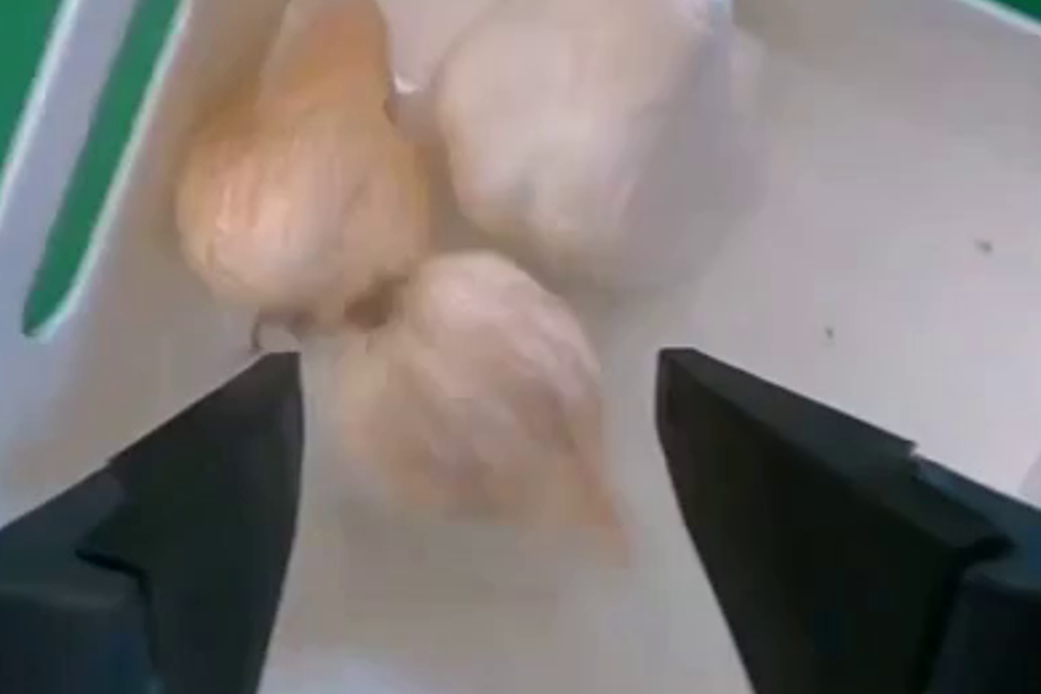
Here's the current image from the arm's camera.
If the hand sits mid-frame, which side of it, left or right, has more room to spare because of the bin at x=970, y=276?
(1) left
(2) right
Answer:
1
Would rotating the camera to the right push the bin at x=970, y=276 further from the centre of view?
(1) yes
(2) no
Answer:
2
